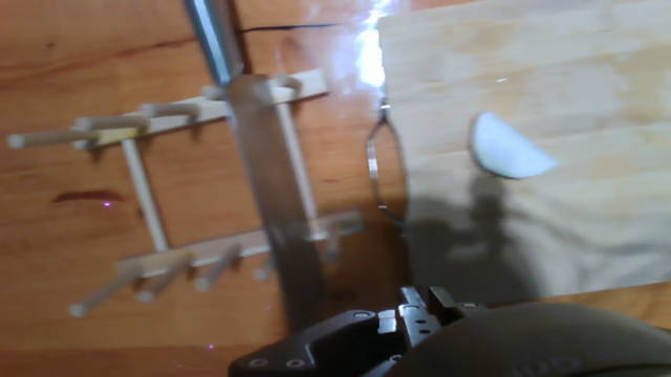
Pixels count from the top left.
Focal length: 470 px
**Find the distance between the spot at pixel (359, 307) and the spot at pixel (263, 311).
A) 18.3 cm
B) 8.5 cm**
B)

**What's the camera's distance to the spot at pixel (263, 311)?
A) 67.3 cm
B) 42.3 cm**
B)

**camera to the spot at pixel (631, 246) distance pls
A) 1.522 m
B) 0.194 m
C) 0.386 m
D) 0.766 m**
C)

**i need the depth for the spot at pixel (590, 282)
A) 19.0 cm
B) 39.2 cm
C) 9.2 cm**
B)

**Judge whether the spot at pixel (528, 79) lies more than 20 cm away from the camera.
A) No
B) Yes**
B)

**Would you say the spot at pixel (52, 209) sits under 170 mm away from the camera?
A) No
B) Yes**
A)

